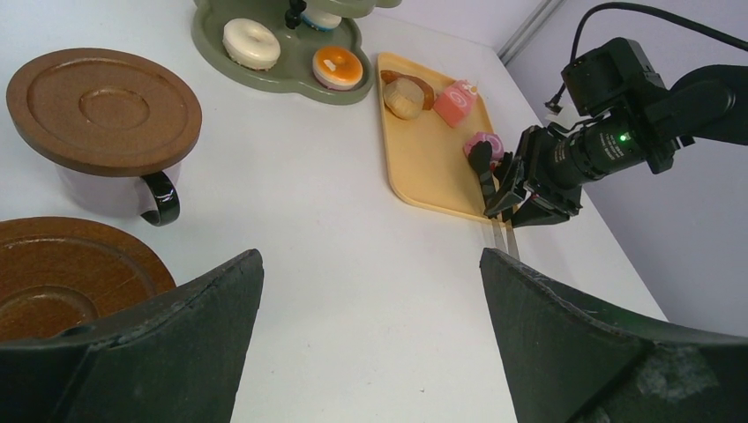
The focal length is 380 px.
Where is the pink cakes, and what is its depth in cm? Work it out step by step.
Position in the image: (454, 101)
Endpoints: (445, 89), (469, 114)
Size in the image = √((469 − 445)² + (114 − 89)²) = 35 px
Physical size ≈ 5.7 cm
Distance = focal length × physical size ÷ size in the image = 380 × 5.7 ÷ 35 = 61.9 cm
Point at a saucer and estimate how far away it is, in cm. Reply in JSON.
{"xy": [62, 273], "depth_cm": 17.3}
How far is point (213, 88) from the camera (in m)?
0.44
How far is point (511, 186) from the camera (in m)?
0.46
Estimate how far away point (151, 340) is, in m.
0.07
